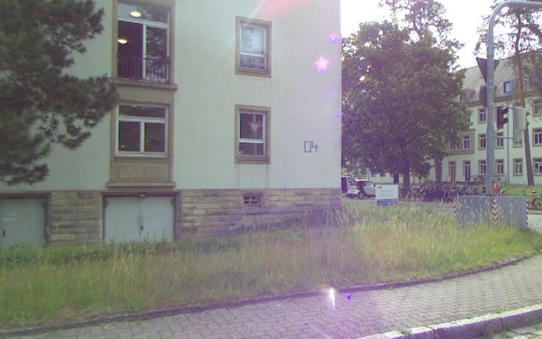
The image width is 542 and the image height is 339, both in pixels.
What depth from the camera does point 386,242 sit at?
7468 millimetres

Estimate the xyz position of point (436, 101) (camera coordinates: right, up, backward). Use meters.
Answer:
(11.62, 4.56, -32.65)

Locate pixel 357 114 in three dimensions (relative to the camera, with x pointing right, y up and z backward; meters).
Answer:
(6.07, 3.69, -32.88)

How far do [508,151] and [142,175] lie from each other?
54.0 m

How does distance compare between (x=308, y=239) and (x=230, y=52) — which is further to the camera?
(x=230, y=52)

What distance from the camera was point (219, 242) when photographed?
9.32 m

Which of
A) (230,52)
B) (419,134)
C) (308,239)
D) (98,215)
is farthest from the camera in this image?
(419,134)

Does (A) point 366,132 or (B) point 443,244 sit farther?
(A) point 366,132

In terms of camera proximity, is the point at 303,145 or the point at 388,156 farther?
the point at 388,156

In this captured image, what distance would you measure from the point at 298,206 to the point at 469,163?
172 ft

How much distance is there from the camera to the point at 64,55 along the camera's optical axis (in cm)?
1733

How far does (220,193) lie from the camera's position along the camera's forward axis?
19309 millimetres

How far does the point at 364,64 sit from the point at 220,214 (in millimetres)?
21044

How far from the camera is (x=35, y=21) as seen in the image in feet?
32.7

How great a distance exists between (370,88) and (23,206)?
25.0m

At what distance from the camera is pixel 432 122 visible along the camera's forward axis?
107 ft

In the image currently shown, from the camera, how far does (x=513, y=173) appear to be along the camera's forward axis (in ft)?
191

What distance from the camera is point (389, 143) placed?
32.3 m

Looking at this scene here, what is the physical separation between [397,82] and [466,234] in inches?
958

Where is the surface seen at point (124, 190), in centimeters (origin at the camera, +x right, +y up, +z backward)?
(-520, -72, -1833)

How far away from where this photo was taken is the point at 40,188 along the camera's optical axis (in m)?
17.0

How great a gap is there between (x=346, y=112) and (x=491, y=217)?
21352mm

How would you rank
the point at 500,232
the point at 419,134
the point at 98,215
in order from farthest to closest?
the point at 419,134
the point at 98,215
the point at 500,232
